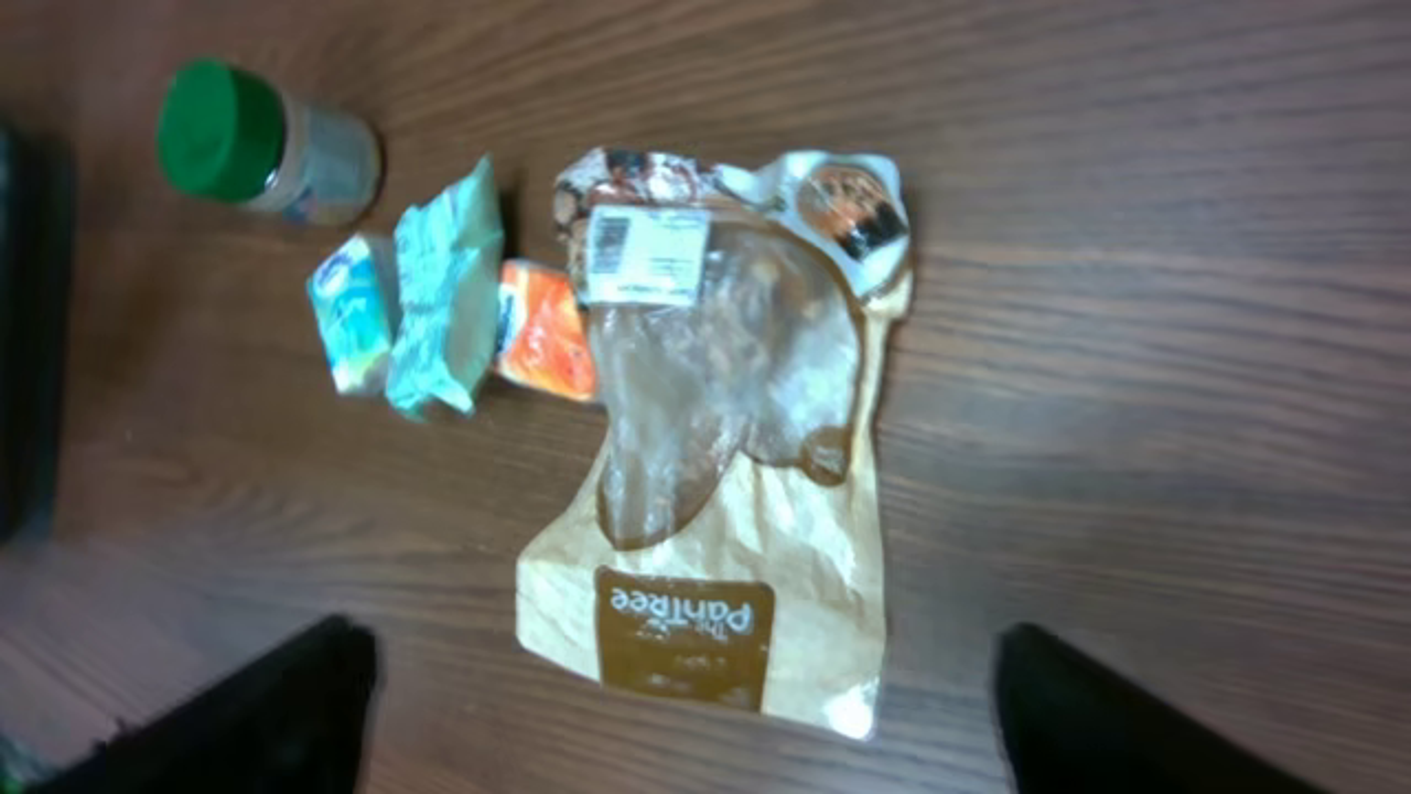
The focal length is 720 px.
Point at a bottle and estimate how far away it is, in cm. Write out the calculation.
Location: (267, 153)
Endpoints: (250, 208), (287, 95)
Apparent size = sqrt((287 - 250)**2 + (208 - 95)**2) = 119 px
Actual size ~ 6.0 cm
Distance = focal length * actual size / apparent size = 720 * 6.0 / 119 = 36.3 cm
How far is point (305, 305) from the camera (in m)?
0.437
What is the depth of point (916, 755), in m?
0.269
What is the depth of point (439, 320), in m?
0.323
